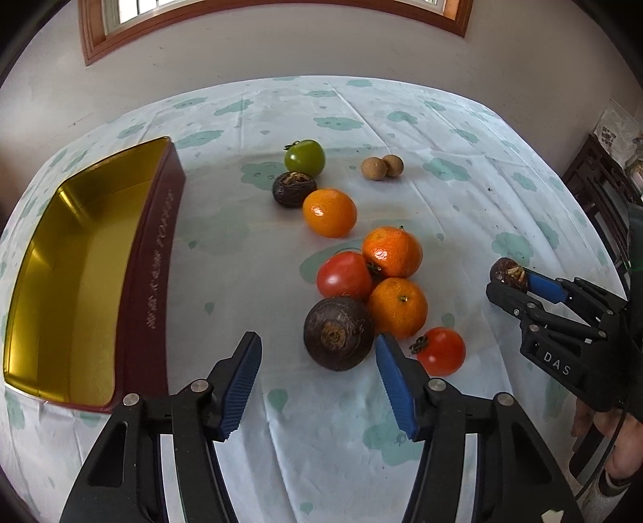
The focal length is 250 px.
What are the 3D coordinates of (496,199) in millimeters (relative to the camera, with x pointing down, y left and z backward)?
(-89, -211, -232)

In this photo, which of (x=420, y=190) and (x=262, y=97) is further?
(x=262, y=97)

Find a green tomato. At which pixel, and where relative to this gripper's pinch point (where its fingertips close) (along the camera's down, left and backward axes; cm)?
[304,157], offset (-13.3, 1.2, -6.4)

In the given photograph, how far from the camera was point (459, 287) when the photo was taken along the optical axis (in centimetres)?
16.7

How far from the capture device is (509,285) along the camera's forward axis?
15.0 centimetres

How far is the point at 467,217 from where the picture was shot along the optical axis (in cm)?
20.9

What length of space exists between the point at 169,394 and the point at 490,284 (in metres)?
0.236

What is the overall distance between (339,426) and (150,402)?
9.7 centimetres

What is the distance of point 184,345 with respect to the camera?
13.4cm

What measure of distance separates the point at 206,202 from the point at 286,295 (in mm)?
116

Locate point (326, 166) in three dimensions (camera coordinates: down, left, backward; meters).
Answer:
(-0.105, -0.007, -0.228)

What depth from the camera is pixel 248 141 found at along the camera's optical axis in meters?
0.248

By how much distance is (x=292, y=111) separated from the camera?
0.296 metres

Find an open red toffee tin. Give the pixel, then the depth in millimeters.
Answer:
(151, 258), 131 millimeters

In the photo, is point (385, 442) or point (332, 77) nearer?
point (385, 442)

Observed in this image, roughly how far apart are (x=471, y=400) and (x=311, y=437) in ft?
0.285

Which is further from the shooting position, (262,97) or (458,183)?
(262,97)

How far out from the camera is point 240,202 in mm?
196

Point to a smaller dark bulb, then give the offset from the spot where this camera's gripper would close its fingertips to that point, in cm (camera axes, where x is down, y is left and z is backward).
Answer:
(294,188), offset (-10.0, 1.9, -5.2)

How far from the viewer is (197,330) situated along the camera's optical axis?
14.0 cm
